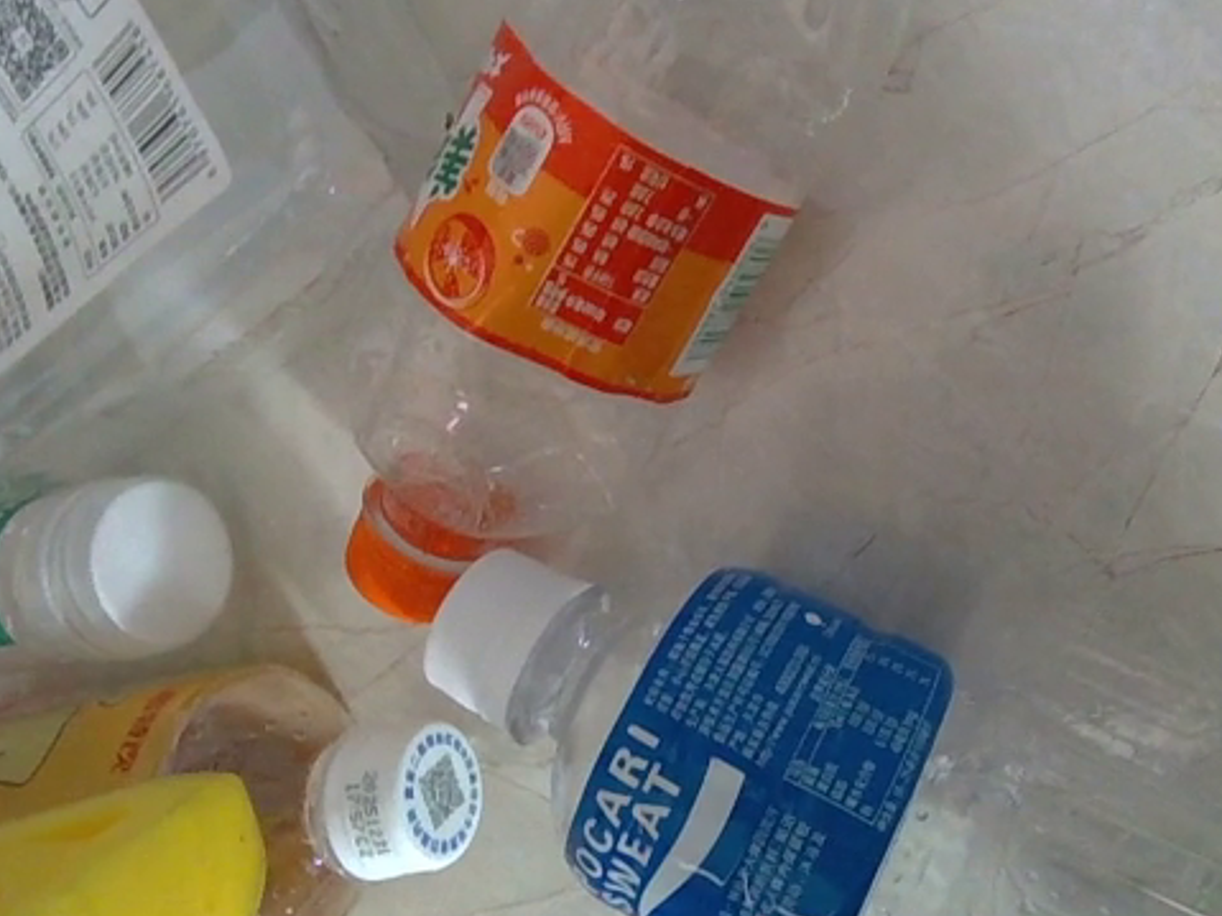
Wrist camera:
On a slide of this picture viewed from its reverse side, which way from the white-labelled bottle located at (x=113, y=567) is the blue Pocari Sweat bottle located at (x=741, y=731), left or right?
Left
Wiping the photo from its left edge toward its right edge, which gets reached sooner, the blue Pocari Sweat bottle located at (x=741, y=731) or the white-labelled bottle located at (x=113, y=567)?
The white-labelled bottle
